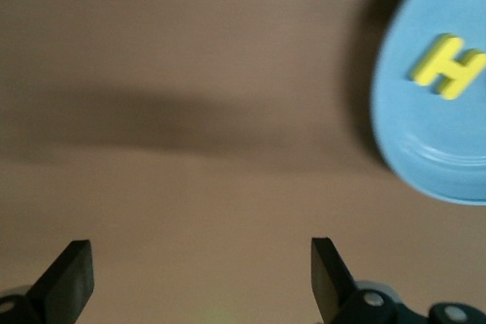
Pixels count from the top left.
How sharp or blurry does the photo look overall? The image is somewhat soft and blurry, with little fine detail.
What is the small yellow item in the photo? A letter H
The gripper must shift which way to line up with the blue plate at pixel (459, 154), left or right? right
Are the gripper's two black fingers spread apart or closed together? Spread apart
